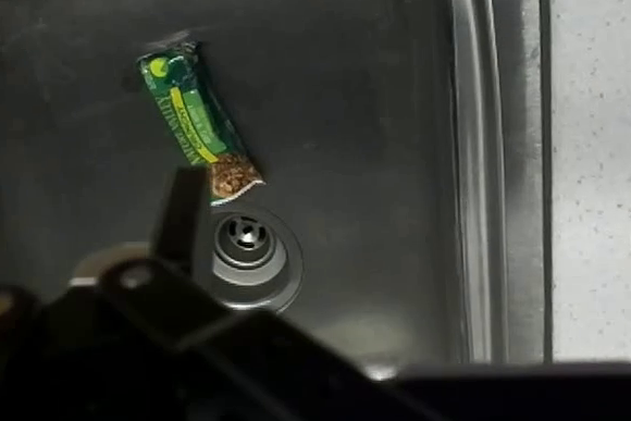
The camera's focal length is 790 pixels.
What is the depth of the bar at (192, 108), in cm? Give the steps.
Actual size ≈ 13.3 cm
Opposite edges: (161, 43), (235, 198)
Size in the image = √((235 − 161)² + (198 − 43)²) = 172 px
Distance from the camera = focal length × actual size ÷ size in the image = 790 × 13.3 ÷ 172 = 61.1 cm
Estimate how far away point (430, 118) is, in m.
0.58
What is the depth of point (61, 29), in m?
0.60
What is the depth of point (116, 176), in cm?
64.3
